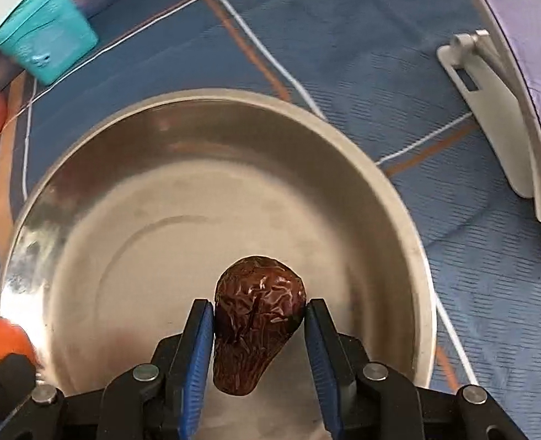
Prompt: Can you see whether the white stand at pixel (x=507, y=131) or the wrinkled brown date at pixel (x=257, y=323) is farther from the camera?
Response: The farther one is the white stand.

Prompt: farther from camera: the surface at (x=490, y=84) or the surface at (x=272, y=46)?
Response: The surface at (x=272, y=46) lies farther out.

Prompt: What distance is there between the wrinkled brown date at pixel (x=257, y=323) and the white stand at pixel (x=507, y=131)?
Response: About 0.167 metres, straight-line.

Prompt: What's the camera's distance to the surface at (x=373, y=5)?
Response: Depth: 0.205 metres.

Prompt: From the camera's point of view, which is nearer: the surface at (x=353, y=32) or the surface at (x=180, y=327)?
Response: the surface at (x=180, y=327)

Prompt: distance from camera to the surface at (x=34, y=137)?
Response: Maybe 0.225 metres.

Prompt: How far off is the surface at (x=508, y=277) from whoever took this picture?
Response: 0.136 metres or so.

